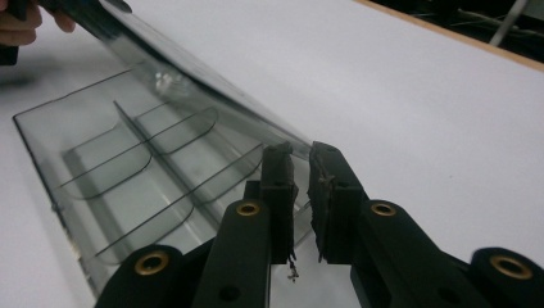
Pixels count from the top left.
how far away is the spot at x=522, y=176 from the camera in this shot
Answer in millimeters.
210

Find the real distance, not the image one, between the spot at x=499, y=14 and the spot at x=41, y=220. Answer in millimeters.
2091

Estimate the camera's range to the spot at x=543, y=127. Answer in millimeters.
243

